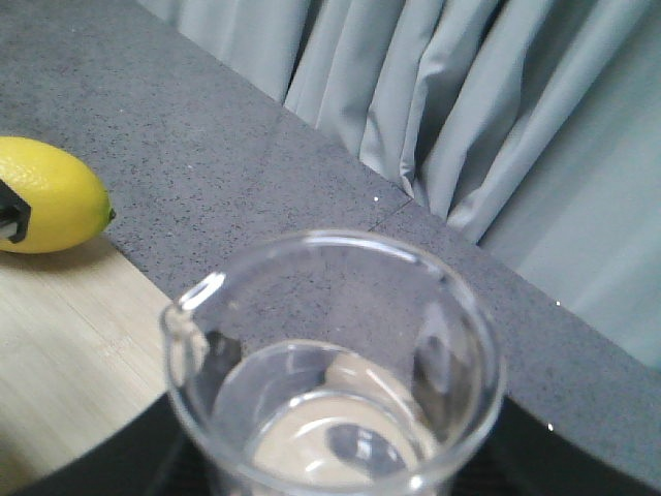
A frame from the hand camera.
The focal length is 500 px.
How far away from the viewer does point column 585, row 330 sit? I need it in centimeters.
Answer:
It's about 50.2 cm away.
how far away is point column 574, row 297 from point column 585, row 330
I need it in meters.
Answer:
approx 0.035 m
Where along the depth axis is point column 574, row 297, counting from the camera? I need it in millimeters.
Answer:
Approximately 520 mm.
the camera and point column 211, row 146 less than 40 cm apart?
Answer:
No.
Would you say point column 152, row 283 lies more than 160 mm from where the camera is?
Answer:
Yes.
